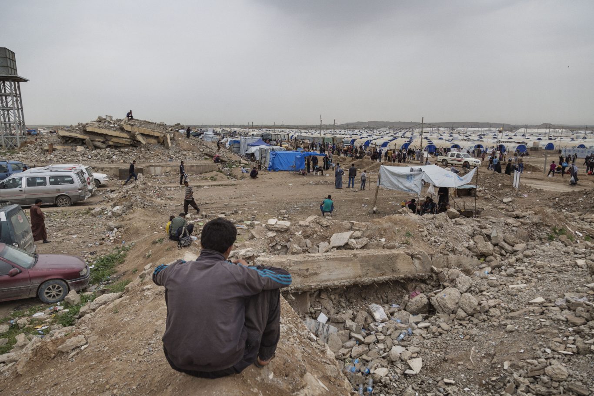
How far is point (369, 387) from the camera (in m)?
5.039
